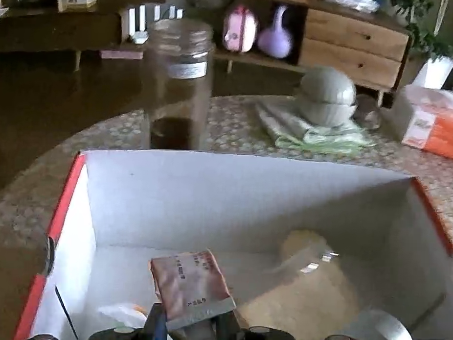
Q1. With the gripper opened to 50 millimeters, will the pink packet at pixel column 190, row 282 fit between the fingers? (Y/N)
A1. Y

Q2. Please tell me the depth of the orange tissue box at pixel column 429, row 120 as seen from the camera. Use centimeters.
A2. It's about 47.3 centimeters away.

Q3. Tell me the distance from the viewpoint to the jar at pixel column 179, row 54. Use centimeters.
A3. Maybe 28.7 centimeters.

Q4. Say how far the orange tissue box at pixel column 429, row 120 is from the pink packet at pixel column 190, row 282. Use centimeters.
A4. It's about 52.8 centimeters.

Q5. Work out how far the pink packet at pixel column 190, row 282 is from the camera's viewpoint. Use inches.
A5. Looks like 6.0 inches.

